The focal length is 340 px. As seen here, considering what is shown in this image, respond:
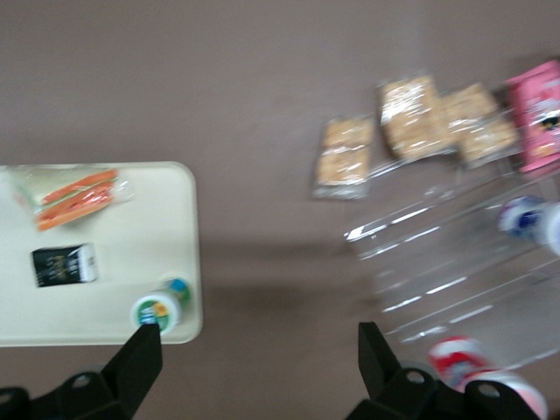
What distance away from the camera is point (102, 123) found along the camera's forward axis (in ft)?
1.56

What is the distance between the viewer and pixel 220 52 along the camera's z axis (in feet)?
1.52

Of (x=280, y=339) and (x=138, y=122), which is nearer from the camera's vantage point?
(x=138, y=122)

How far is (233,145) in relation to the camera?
477 millimetres

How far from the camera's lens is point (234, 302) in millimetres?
501

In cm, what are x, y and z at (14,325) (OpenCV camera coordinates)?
(-40.9, 17.5, 50.7)

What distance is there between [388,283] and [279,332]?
0.18 m

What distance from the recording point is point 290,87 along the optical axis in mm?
468

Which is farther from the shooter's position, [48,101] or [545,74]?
[48,101]

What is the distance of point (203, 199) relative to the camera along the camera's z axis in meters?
0.49

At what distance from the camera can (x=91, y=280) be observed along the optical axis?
484mm

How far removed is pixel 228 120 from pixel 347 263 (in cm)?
26.8

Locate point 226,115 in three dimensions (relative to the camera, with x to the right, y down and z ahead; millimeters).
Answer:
(-81, -133, 473)

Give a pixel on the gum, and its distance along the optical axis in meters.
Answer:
[158,310], 0.424 meters

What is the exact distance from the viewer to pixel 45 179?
41.8 centimetres

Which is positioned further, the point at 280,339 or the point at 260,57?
the point at 280,339

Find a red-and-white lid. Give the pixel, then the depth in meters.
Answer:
(455, 359), 0.317 meters

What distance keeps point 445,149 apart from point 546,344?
0.35 m

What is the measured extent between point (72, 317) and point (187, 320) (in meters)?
0.18
